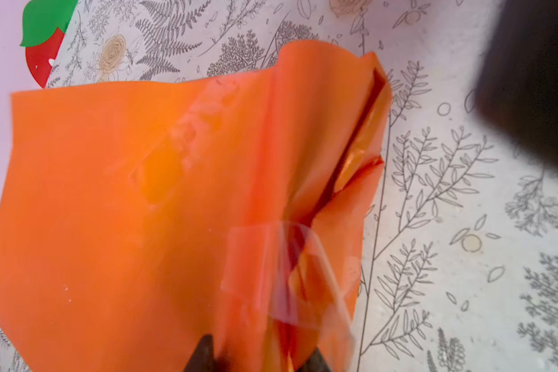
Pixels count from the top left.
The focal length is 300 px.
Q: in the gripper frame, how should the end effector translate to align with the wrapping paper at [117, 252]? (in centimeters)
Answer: 5.9 left; 0.6 up
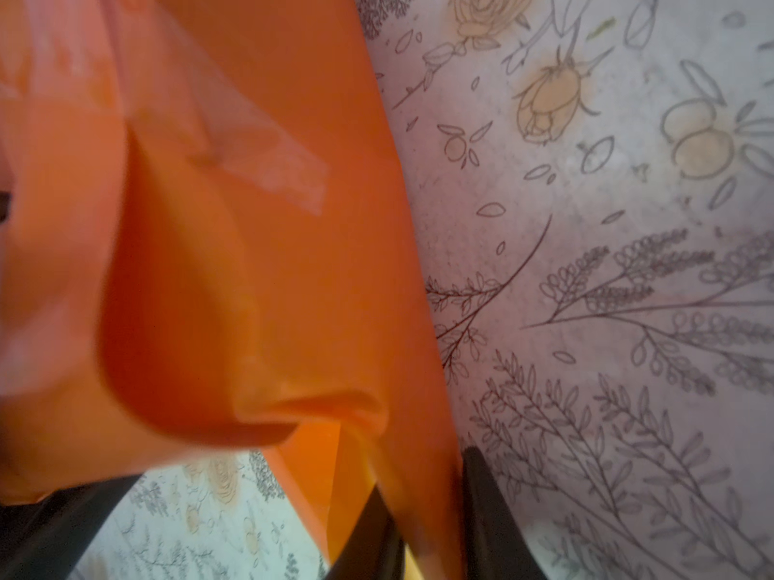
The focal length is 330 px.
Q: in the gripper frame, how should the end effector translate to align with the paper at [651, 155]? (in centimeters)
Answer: 5.2 right; 7.9 up
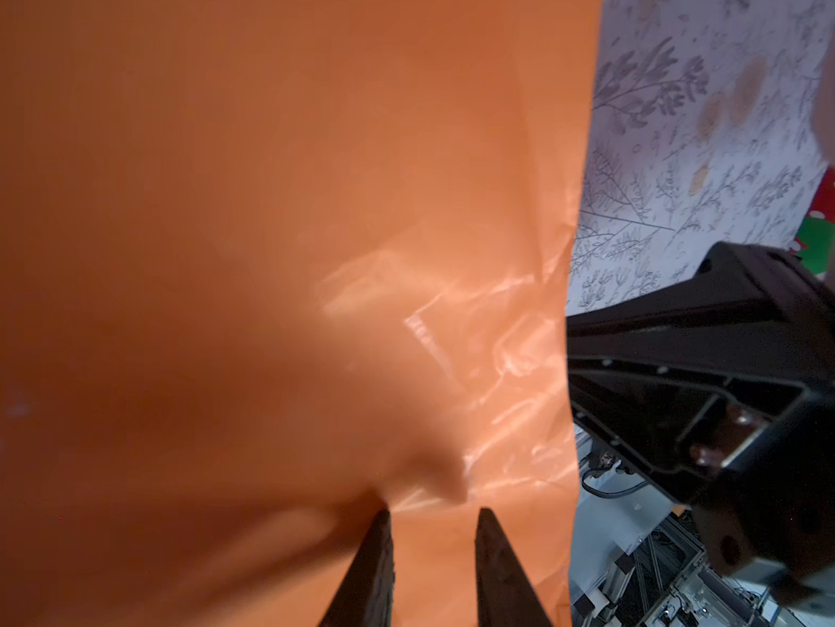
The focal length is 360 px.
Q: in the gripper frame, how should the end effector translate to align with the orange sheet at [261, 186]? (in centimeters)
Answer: 2.5 left; 8.1 up
